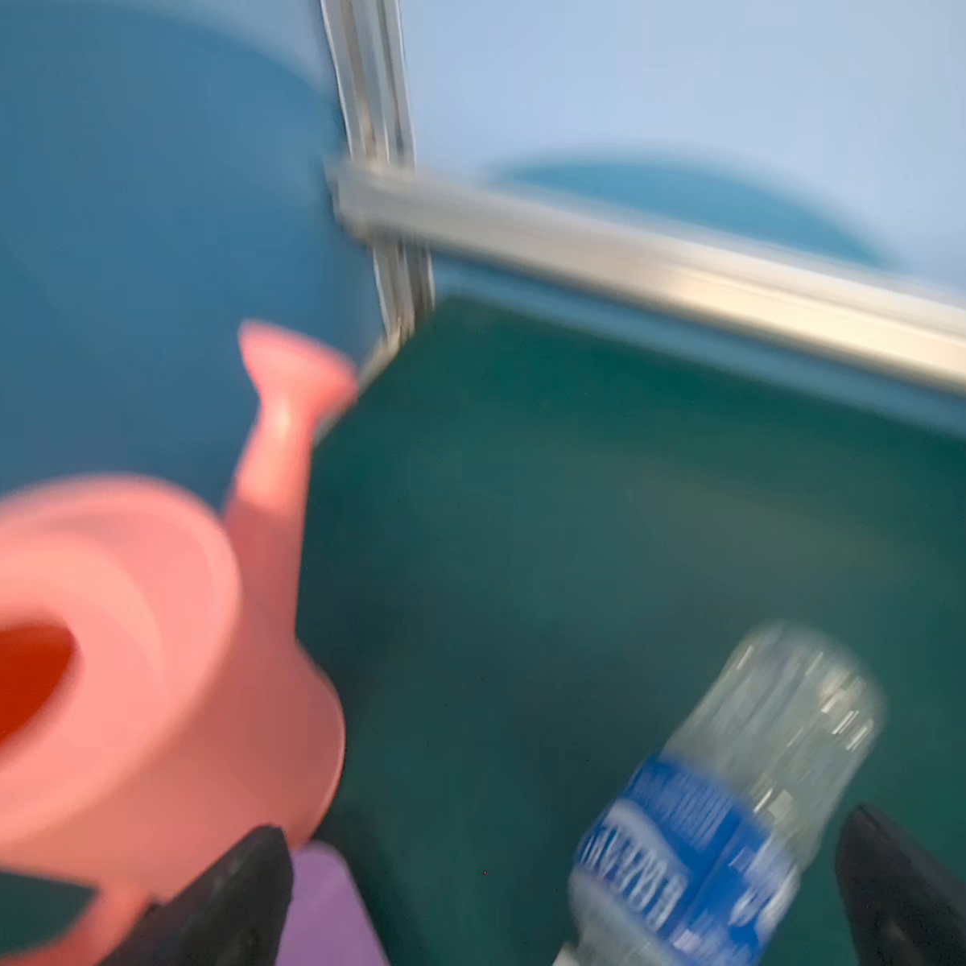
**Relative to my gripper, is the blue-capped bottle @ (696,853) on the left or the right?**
Right.

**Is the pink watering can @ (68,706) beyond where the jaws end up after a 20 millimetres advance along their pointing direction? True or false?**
true

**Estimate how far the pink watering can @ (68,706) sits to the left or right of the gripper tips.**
It's 10.8 centimetres left.

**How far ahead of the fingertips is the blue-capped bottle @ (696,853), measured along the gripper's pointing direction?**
4.3 centimetres.

